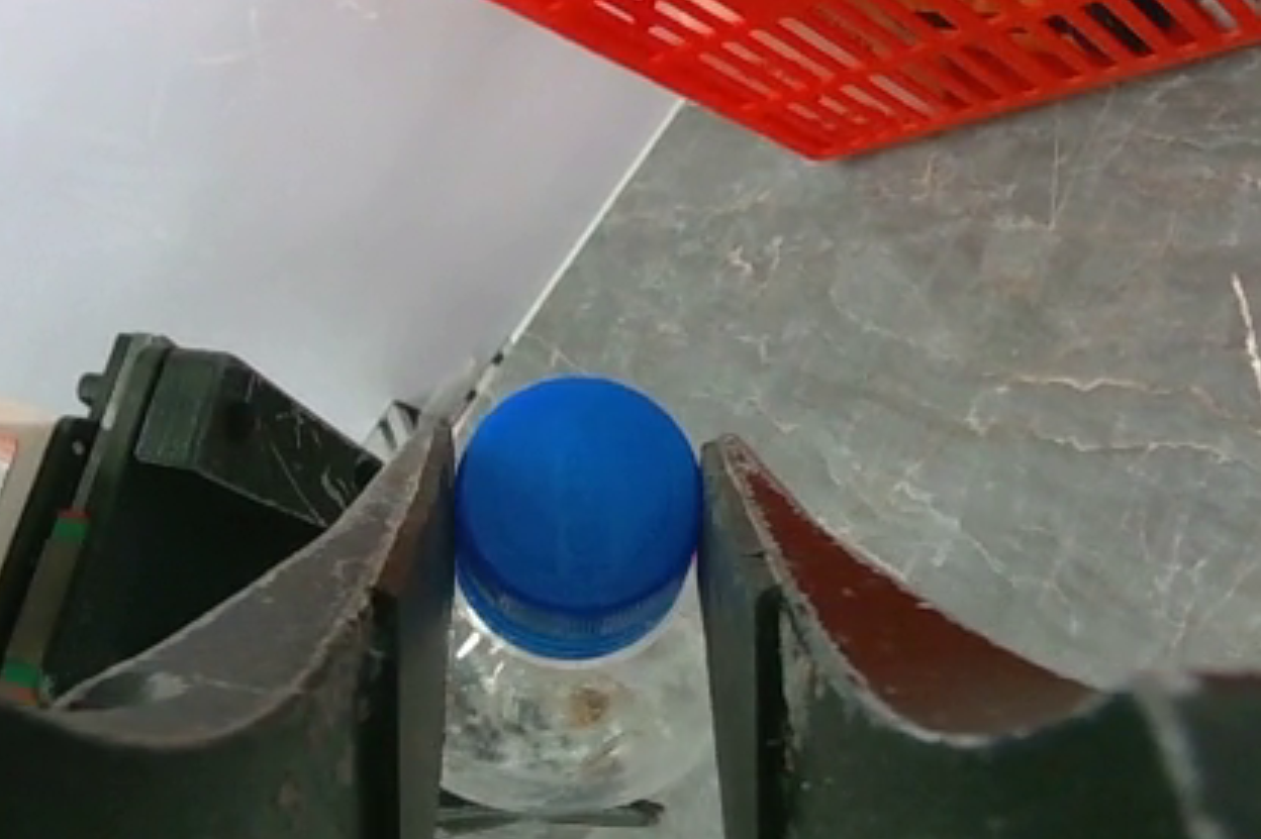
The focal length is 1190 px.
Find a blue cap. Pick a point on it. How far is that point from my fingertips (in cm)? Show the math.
Where the fingertips would meet: at (578, 463), depth ~ 14.9 cm
Blue cap: at (577, 501), depth ~ 13.7 cm
Forward = object depth - fingertip depth = 13.7 - 14.9 = -1.2 cm
Right of the fingertips ~ 0.0 cm
Down from the fingertips ~ 0.3 cm
Straight-line distance = sqrt(forward**2 + right**2 + down**2) = sqrt((-1.2)**2 + 0.0**2 + 0.3**2) = 1.2 cm
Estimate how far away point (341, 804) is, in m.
0.078
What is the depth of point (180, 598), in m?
0.205
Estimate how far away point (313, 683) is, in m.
0.077
